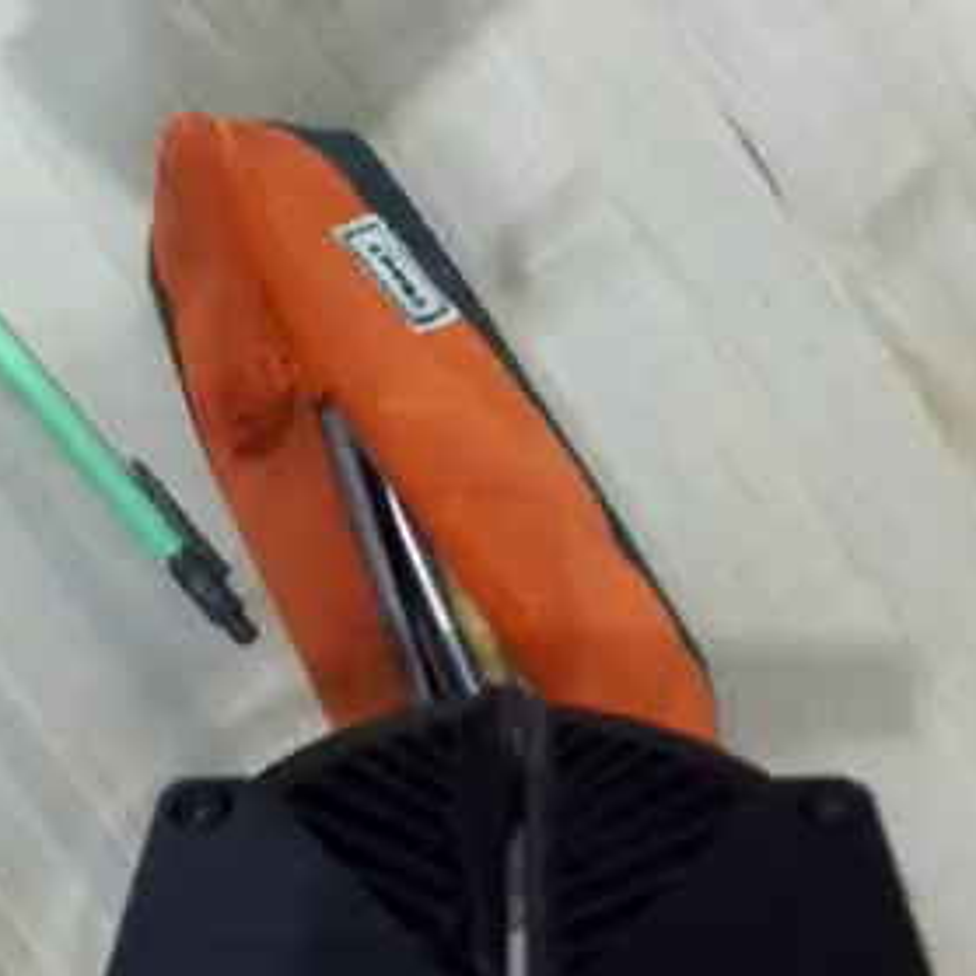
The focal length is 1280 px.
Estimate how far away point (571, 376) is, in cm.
39.5
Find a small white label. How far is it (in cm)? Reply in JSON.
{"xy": [376, 246], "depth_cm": 35.2}
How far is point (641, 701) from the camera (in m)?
0.342
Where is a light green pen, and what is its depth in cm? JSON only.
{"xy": [120, 477], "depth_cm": 38.2}
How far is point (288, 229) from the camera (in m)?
0.329
